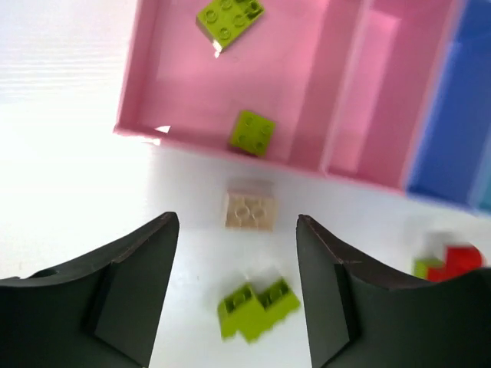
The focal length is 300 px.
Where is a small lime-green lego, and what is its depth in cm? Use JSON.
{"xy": [253, 130], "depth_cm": 26.3}
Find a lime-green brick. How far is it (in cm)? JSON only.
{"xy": [422, 264], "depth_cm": 34.0}
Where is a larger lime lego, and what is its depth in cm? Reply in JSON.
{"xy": [224, 19], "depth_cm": 24.0}
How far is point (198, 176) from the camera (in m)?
0.281
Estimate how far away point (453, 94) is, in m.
0.303
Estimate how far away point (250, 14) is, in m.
0.246
